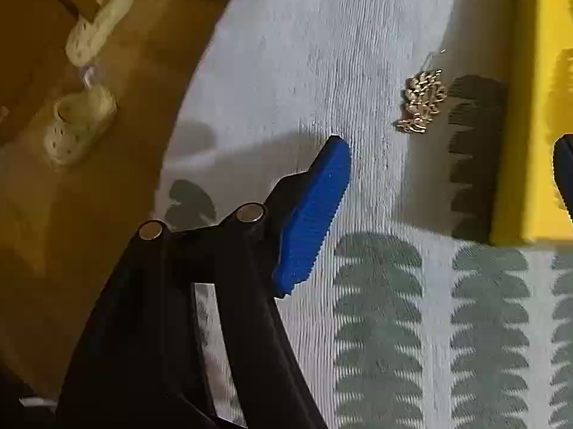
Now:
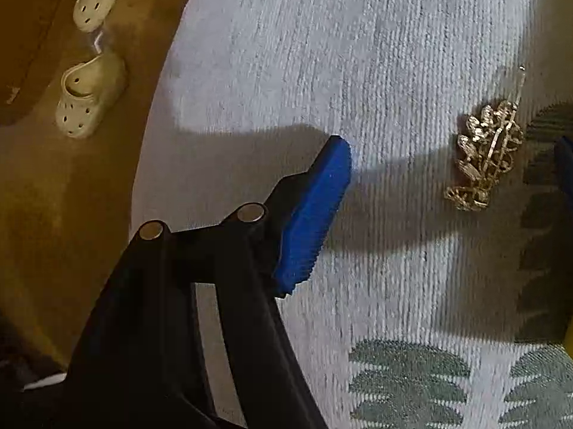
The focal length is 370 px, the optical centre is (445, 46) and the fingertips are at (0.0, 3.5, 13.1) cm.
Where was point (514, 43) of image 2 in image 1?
[440, 38]
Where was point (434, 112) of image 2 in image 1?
[391, 77]
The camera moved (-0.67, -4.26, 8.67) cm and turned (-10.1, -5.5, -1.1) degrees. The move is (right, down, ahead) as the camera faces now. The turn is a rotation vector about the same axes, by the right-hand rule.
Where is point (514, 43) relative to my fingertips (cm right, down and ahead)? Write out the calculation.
Same point in image 1: (440, 38)
Lens distortion: small
With the camera's turn undone = (440, 38) rotated by (10.1, 5.5, 1.1) degrees = (477, -28)
Parallax in y = -28 − 43 = -71 px
Pixels from centre = -28 − 46 = -74 px
Depth = (focal length × move down − pixels from centre × move ahead) ÷ parallax = (370 × (-4.26) − (-74) × 8.67) ÷ (-71) = (-1576.2 − (-641.58)) ÷ (-71) = -934.62 ÷ (-71) = 13.2 cm
Right of the camera = (x − centre x) × depth ÷ focal length = (514 − 445) × 13.2 ÷ 370 = 2.5 cm
Down from the camera = (y − centre y) × depth ÷ focal length = (43 − 46) × 13.2 ÷ 370 = -0.1 cm
Offset = (right, down, depth) − fingertips = (2.5, -0.1, 13.2) − (0.0, 3.5, 13.1) = (2.5, -3.6, 0.1) cm
Between the fingers? no
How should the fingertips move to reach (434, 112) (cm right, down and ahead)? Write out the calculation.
Same point in image 1: (391, 77)
Lens distortion: small
With the camera's turn undone = (391, 77) rotated by (10.1, 5.5, 1.1) degrees = (427, 11)
Parallax in y = 11 − 112 = -101 px
Pixels from centre = 11 − 46 = -35 px
Depth = (focal length × move down − pixels from centre × move ahead) ÷ parallax = (370 × (-4.26) − (-35) × 8.67) ÷ (-101) = (-1576.2 − (-303.45)) ÷ (-101) = -1272.75 ÷ (-101) = 12.6 cm
Right of the camera = (x − centre x) × depth ÷ focal length = (434 − 445) × 12.6 ÷ 370 = -0.4 cm
Down from the camera = (y − centre y) × depth ÷ focal length = (112 − 46) × 12.6 ÷ 370 = 2.2 cm
Offset = (right, down, depth) − fingertips = (-0.4, 2.2, 12.6) − (0.0, 3.5, 13.1) = (-0.4, -1.3, -0.5) cm
Between the fingers? maybe
